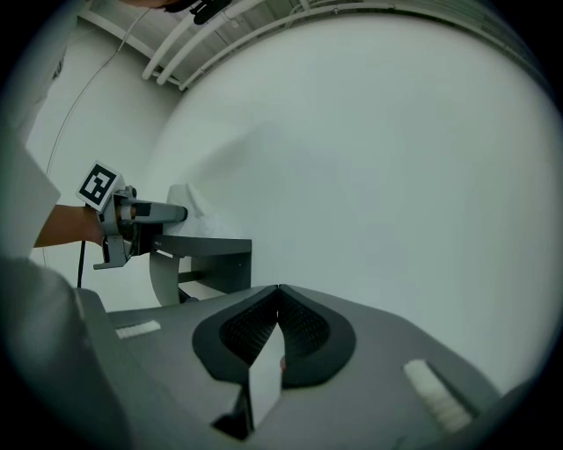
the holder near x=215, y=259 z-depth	0.26 m.
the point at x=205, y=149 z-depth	0.33 m.
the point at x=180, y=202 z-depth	0.19 m.
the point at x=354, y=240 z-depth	0.17 m.
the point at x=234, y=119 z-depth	0.30 m.
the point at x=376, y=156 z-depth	0.17 m.
